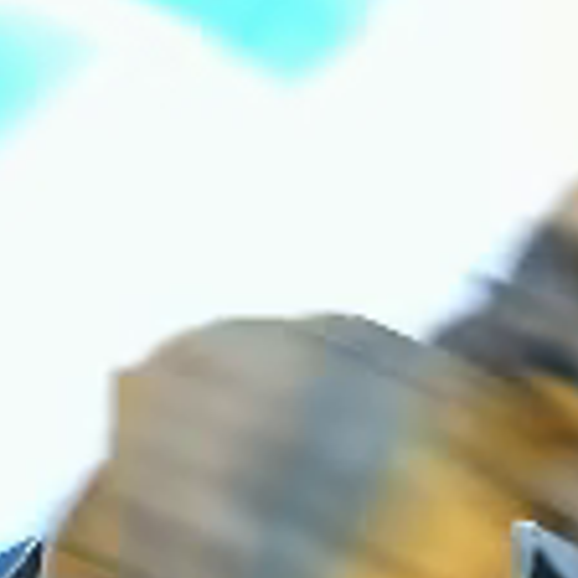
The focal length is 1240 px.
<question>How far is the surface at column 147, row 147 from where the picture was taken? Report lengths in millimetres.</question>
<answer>The camera is 377 mm from the surface at column 147, row 147.</answer>
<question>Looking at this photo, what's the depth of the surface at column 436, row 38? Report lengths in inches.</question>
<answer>It's 15.5 in away.</answer>
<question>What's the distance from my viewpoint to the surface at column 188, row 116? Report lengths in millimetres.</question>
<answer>About 379 mm.</answer>
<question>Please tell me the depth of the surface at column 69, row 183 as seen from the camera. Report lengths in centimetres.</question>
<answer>Depth: 37.2 cm.</answer>
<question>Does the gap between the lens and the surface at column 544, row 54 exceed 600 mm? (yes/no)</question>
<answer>no</answer>
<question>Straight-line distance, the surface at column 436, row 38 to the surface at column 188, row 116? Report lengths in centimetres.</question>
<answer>8.2 cm or so.</answer>
